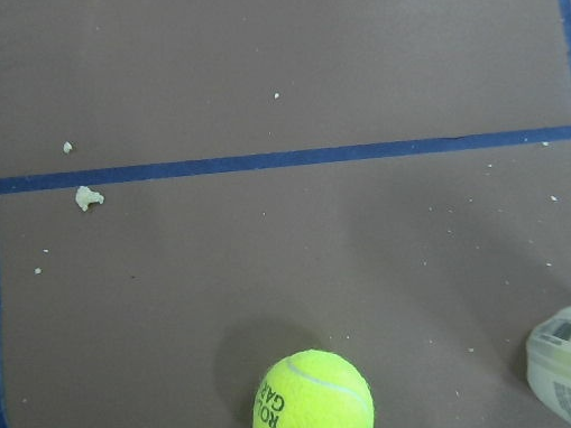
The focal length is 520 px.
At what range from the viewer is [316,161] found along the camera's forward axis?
0.340 m

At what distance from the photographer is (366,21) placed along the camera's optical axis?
1.137 feet

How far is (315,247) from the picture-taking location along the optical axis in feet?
1.106

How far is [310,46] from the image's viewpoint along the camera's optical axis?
0.342 m

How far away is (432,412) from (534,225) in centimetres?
14.2

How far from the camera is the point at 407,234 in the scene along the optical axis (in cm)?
34.3

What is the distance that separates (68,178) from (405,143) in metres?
0.217

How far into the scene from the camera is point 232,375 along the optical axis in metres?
0.328

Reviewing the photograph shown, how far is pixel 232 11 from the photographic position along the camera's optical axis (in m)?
0.338

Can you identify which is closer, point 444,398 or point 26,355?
point 26,355

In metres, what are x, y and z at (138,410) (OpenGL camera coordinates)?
(-0.090, -0.121, -0.321)

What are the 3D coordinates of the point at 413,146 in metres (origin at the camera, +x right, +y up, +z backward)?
(0.085, 0.045, -0.346)

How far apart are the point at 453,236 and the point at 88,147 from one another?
24.3 cm

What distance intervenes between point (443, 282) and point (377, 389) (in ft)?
0.267

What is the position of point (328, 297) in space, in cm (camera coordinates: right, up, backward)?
(2.7, -5.4, -33.6)

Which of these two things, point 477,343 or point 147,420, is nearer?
point 147,420

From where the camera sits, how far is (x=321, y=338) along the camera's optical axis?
1.098 ft

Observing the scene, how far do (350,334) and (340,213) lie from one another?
0.078 meters

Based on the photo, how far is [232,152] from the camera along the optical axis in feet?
1.097

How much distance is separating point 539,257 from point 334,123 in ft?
0.540
